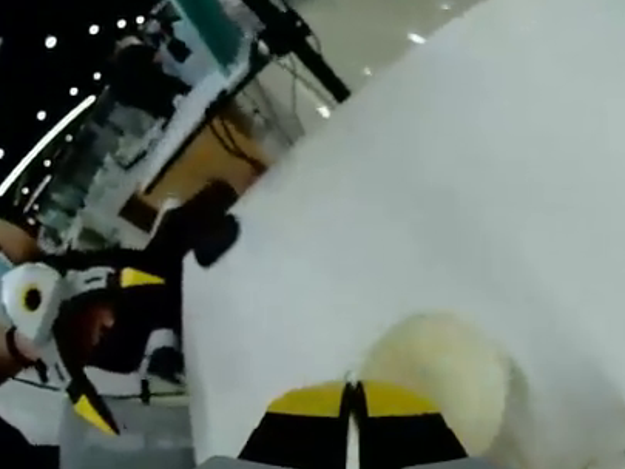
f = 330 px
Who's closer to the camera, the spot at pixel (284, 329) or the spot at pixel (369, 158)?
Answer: the spot at pixel (284, 329)
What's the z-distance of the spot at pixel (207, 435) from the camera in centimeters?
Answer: 31.2 cm
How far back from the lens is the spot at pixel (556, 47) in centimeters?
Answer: 26.1 cm
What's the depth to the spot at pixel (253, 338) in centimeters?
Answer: 34.3 cm
